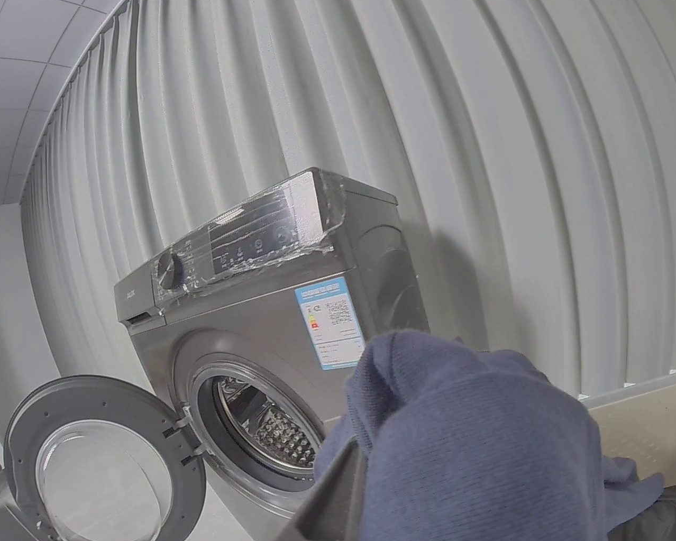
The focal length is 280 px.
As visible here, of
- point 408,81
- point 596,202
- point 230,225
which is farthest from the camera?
point 408,81

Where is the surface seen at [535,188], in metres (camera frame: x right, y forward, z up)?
(0.533, 0.628, 0.239)

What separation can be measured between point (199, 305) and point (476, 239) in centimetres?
68.8

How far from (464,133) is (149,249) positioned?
1.42 m

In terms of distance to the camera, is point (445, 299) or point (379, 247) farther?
point (445, 299)

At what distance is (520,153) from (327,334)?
722 millimetres

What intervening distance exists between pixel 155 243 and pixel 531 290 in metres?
1.59

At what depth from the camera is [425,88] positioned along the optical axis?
0.68m

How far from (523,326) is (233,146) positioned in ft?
4.09

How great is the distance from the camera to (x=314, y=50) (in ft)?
2.74

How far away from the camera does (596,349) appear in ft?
2.04

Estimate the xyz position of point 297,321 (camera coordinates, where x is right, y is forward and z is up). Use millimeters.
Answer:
(-52, 345, -64)

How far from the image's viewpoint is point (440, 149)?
708 millimetres

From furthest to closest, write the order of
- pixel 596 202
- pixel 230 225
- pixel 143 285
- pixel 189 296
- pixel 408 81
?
1. pixel 408 81
2. pixel 596 202
3. pixel 143 285
4. pixel 189 296
5. pixel 230 225

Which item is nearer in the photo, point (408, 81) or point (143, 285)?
point (143, 285)

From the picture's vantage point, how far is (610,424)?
12.70 inches

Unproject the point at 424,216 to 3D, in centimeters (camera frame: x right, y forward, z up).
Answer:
(26.5, 82.2, 17.3)

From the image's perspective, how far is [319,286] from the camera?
1.057ft

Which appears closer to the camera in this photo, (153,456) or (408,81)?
(153,456)

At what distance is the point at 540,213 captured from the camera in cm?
63.2

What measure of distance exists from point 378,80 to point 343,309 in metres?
0.83

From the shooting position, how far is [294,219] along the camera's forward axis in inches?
12.45

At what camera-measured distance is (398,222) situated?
2.088 feet
